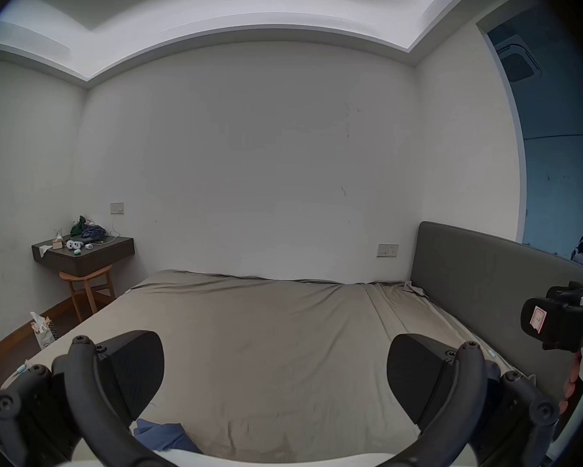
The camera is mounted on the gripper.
| the point at (x=145, y=174) observed depth | 122.5 cm |
| camera-nearest of the point at (x=384, y=343) and the point at (x=217, y=96) | the point at (x=384, y=343) |
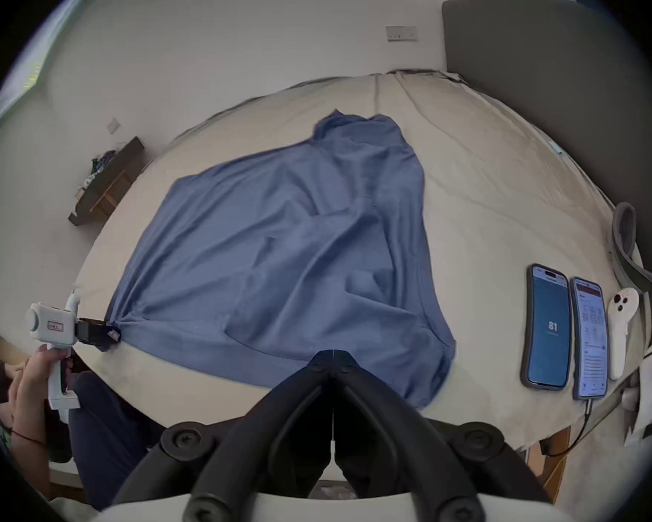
| the point at (x=235, y=392) observed depth | 20.0 cm |
| camera-nearest of the point at (x=348, y=210) and the point at (x=202, y=200) | the point at (x=348, y=210) |
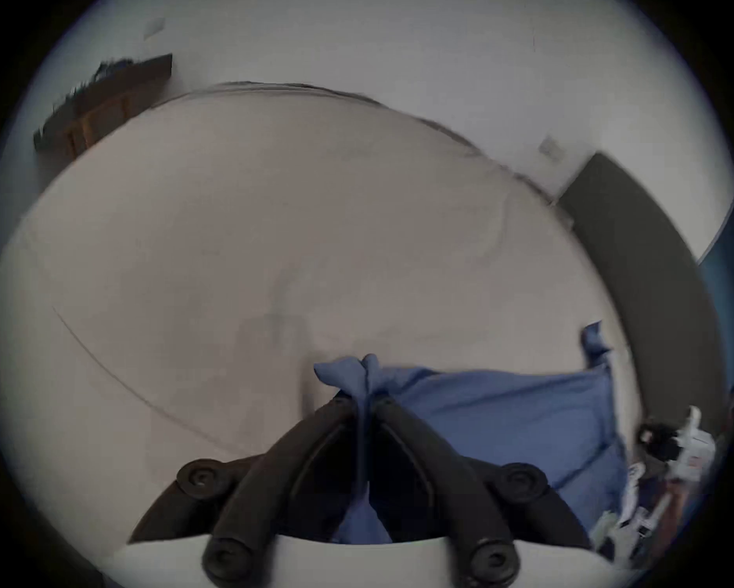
| the point at (x=485, y=295) observed depth | 23.8 cm |
| camera-nearest of the point at (x=294, y=162) and the point at (x=447, y=116) | the point at (x=294, y=162) |
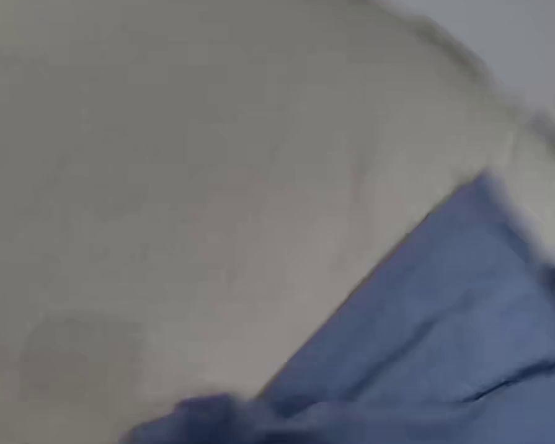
| the point at (x=343, y=28) observed depth | 52.9 cm |
| camera-nearest of the point at (x=267, y=293) and the point at (x=337, y=426) | the point at (x=337, y=426) |
